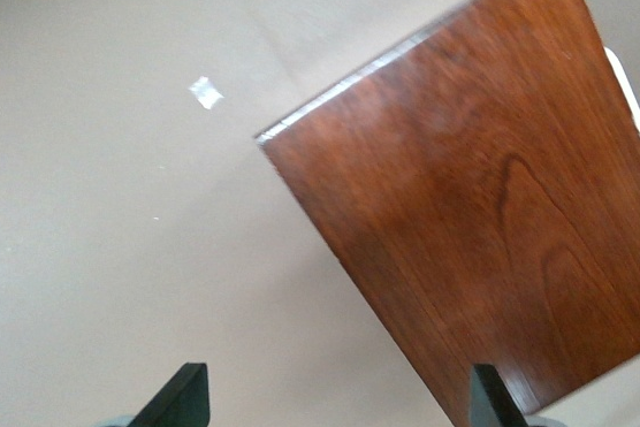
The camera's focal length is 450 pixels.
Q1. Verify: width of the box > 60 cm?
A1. No

